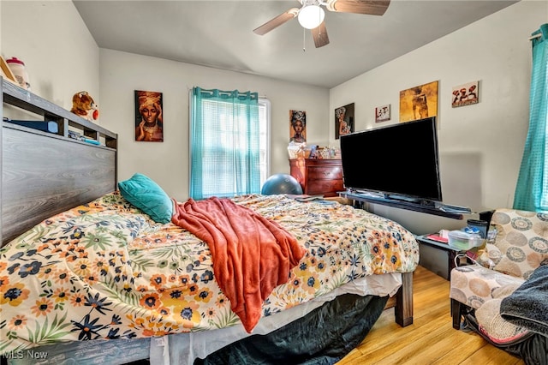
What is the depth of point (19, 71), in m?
1.18
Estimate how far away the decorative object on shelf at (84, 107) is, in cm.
182.6
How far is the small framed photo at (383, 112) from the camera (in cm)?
325.6
